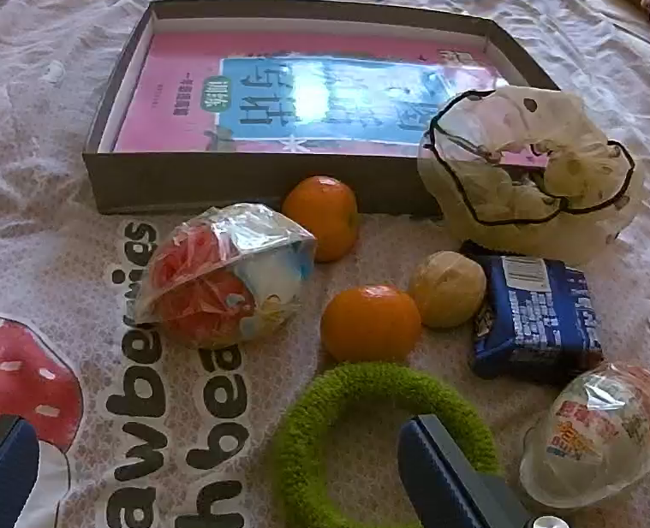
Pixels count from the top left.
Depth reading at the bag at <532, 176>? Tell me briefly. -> Estimated at 25.3 cm.
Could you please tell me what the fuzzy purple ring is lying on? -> The fuzzy ring is green; it's on a printed cloth.
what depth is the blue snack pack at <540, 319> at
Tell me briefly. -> Depth: 20.7 cm.
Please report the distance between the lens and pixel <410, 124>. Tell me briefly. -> Somewhere near 33.6 cm.
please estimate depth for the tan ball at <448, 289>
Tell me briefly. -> That's 21.4 cm.
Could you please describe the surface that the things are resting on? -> They are resting on a pale patterned cloth printed with dark lettering and a red strawberry-like picture.
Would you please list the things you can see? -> Open box, pink book, oranges, tan round item, fuzzy ring, scrunchie, blue packet, clear wrapped items.
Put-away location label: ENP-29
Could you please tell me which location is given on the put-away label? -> ENP-29
